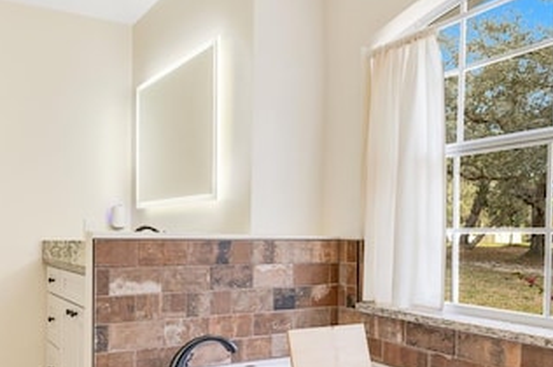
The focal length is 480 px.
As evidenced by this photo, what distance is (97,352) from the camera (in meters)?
1.62

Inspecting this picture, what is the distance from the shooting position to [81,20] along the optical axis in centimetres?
310

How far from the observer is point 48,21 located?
9.74ft

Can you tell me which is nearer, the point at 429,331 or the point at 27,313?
the point at 429,331

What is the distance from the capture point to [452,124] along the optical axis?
2.35m

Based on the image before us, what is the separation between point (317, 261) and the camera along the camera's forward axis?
235 cm

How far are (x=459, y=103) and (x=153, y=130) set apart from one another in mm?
1672

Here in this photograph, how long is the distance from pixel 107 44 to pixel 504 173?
7.93ft

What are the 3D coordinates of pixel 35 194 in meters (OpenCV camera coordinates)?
(-1.50, 0.06, 2.80)

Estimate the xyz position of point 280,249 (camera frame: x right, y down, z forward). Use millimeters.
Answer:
(8, 298, 2210)

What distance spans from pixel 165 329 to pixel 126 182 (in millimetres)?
1631

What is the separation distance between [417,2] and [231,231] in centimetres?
123

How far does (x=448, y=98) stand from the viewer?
242cm

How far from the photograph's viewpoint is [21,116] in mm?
2796

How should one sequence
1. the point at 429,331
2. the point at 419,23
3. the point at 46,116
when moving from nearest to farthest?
the point at 429,331 < the point at 419,23 < the point at 46,116

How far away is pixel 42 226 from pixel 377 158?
1.98 m

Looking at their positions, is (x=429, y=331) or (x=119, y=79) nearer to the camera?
(x=429, y=331)

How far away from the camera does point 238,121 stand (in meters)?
2.40

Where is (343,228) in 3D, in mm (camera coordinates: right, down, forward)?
(301, 223, 2443)

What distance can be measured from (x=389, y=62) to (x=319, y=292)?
105cm

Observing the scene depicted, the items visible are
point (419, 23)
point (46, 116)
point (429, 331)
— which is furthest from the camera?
point (46, 116)

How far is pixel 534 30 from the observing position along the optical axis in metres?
2.25
